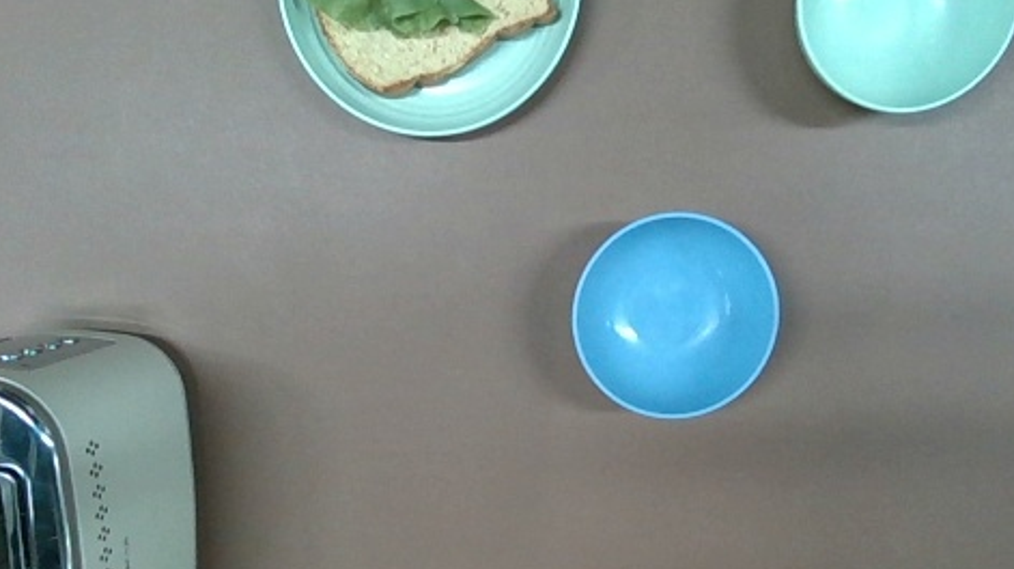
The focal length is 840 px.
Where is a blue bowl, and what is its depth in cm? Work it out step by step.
Position in the image: (677, 298)
Opposite edges: (573, 315), (778, 315)
Size in the image = 778 − 573 = 205 px
Actual size ≈ 13.4 cm
Depth = focal length × actual size / size in the image = 840 × 13.4 / 205 = 54.9 cm
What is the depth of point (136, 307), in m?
0.61
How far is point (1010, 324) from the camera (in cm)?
59.2
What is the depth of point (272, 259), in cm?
60.3
